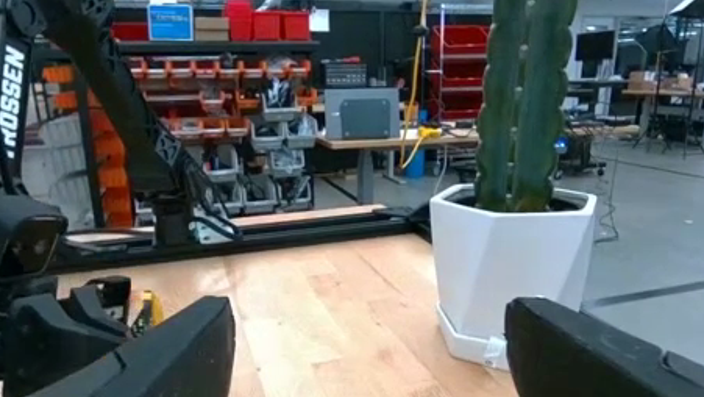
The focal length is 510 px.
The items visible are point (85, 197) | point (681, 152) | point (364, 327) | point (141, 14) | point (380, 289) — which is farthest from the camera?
point (681, 152)

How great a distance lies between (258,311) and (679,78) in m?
5.634

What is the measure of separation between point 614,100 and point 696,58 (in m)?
0.842

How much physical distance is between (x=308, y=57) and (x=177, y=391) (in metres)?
2.299

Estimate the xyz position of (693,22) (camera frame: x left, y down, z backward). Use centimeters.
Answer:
(-318.4, -163.5, -494.1)

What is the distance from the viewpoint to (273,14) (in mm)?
2190

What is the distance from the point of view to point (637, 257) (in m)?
2.930

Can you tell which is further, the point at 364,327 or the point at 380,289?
the point at 380,289

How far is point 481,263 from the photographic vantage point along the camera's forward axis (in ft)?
1.360

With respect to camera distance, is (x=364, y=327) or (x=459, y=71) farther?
(x=459, y=71)

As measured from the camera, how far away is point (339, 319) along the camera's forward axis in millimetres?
527

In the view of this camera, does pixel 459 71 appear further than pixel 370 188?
Yes

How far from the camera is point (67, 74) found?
2.421 m

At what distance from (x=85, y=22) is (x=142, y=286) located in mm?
303

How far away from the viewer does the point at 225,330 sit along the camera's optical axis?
92mm

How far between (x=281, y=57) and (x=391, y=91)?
0.529 m

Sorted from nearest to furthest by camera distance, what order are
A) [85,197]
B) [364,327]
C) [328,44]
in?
[364,327] < [85,197] < [328,44]

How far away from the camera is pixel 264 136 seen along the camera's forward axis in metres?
2.273

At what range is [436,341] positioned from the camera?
1.589ft

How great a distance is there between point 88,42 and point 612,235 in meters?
3.449

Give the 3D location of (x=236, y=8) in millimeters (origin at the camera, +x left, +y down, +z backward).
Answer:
(492, -802, -2136)

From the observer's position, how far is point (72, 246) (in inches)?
25.20

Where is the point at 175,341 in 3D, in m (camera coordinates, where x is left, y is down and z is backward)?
(0.027, 0.022, -0.075)
